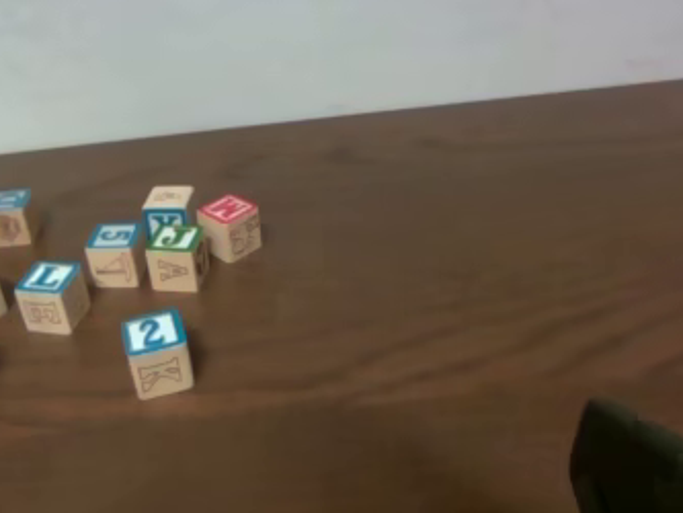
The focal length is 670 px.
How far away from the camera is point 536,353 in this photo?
1.176 feet

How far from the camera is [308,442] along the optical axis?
1.013 feet

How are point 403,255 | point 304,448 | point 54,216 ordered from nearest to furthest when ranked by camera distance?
point 304,448 < point 403,255 < point 54,216

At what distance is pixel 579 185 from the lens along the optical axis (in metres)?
0.501

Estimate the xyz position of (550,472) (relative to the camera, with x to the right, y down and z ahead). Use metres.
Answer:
(0.084, 0.089, 0.298)

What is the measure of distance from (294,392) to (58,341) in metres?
0.141

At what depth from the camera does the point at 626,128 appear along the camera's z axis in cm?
57.6

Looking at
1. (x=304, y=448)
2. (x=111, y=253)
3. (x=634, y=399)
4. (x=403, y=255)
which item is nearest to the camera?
(x=304, y=448)

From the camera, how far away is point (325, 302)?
1.290 ft

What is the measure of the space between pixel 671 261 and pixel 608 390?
4.87 inches

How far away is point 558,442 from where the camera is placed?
0.312 meters

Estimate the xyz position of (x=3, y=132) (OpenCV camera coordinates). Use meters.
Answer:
(-0.311, -0.114, 0.566)

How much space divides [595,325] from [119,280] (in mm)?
269

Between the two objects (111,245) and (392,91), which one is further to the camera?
(392,91)

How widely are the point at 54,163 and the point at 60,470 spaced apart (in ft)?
1.134

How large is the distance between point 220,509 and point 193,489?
16 mm

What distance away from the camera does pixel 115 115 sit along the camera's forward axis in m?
0.578

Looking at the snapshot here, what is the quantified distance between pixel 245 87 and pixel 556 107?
0.274 m

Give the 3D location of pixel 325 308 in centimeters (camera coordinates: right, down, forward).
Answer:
(-1.1, 3.0, 38.8)

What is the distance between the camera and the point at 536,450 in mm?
308

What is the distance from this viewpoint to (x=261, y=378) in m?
0.342

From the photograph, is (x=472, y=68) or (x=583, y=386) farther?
(x=472, y=68)

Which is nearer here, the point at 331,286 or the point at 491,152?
the point at 331,286
